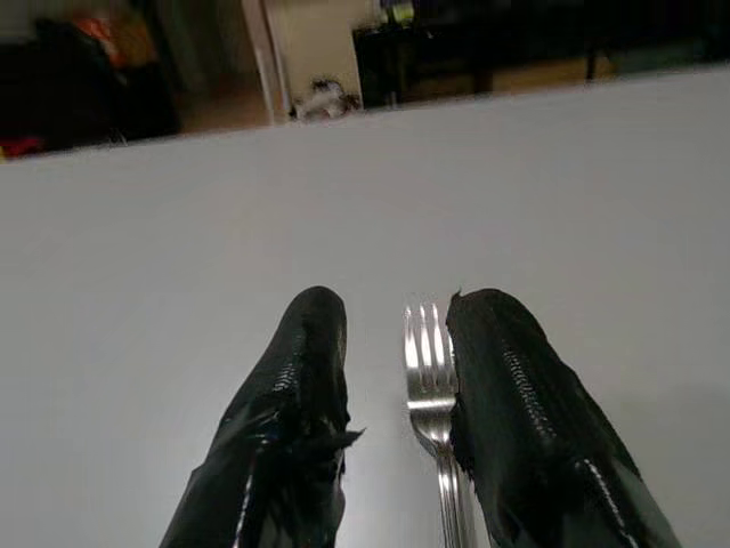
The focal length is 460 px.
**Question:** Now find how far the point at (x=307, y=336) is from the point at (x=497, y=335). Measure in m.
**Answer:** 0.03 m

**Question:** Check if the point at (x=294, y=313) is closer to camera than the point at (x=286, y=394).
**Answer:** no

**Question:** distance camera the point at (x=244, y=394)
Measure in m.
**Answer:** 0.07 m

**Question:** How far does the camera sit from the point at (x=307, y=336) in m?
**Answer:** 0.08 m

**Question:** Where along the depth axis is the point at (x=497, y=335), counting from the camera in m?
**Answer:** 0.08 m

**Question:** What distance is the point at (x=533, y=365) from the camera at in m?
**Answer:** 0.07 m

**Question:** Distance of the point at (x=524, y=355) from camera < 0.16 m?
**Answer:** yes

